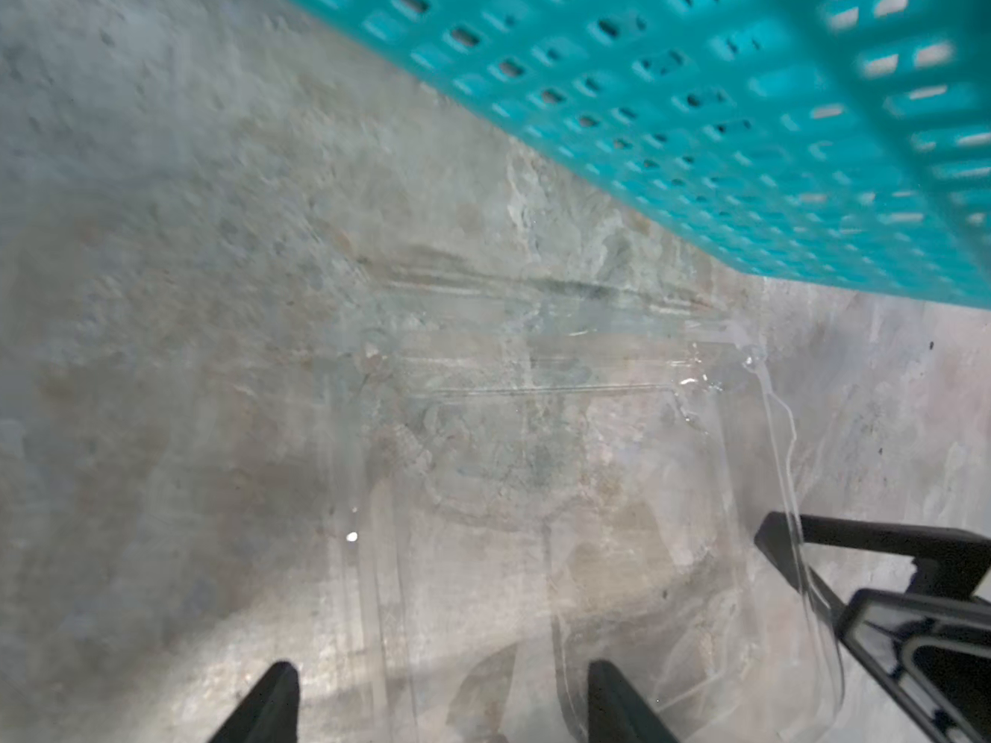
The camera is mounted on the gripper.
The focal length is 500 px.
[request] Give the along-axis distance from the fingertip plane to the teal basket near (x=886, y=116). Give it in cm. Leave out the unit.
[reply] 1.9
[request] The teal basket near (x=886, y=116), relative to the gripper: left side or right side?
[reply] right
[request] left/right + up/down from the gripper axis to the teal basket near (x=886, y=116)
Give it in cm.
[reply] right 6.4 / up 8.9
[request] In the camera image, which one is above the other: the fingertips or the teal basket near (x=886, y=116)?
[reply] the teal basket near (x=886, y=116)
